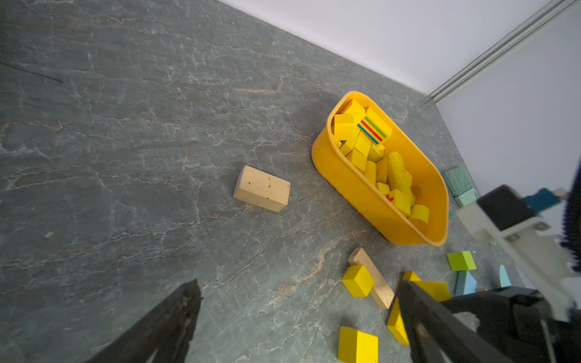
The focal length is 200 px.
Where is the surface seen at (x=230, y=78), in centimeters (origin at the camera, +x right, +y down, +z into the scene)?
(-9.5, -14.3, 31.2)

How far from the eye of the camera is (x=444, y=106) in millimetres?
708

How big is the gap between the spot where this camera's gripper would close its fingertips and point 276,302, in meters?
0.15

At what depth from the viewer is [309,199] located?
29.3 cm

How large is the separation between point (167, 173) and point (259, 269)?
5.52 inches

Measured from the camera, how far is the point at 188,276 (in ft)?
0.64

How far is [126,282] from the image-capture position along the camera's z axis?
0.17 meters

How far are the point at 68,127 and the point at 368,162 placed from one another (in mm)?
370

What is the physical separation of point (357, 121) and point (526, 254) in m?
0.25

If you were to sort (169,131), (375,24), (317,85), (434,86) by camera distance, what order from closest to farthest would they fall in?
(169,131), (317,85), (375,24), (434,86)

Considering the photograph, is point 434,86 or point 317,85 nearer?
point 317,85

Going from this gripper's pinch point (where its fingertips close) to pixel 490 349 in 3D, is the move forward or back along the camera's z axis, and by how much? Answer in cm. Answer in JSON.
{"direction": "back", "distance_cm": 3.6}

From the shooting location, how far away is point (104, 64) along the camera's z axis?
233 millimetres

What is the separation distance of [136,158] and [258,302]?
190 millimetres

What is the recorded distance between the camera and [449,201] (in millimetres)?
487

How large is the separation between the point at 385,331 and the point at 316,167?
8.93 inches

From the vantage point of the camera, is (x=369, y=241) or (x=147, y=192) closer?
(x=147, y=192)

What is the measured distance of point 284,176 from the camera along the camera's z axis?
0.29 m

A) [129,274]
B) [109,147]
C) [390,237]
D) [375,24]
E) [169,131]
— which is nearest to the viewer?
[129,274]

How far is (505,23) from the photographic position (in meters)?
0.56

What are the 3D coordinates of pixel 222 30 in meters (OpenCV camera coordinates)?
(-0.119, -0.235, 0.345)

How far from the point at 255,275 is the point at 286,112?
23.7 centimetres

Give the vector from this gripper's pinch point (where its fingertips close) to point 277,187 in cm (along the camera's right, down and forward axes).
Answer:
(-1.8, -4.1, 14.6)

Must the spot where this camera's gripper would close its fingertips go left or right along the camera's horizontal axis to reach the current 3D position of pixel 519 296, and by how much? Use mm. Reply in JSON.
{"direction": "right", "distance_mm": 158}

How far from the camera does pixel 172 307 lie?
78mm

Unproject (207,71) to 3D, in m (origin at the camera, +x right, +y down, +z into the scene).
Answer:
(-0.125, -0.146, 0.297)

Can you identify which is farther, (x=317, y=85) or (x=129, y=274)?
(x=317, y=85)
